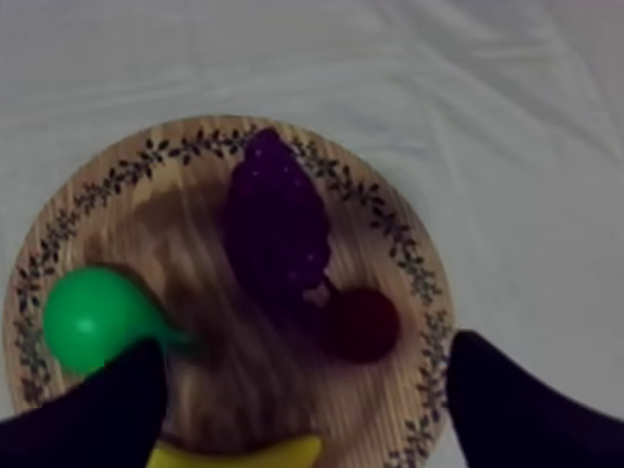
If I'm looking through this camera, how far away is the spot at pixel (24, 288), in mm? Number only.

296

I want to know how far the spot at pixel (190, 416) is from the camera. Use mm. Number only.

304

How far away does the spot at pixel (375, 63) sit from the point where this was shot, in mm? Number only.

375

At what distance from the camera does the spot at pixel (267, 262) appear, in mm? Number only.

290

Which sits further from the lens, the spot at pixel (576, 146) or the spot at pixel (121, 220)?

spot at pixel (576, 146)

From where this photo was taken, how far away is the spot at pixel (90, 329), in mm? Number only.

259

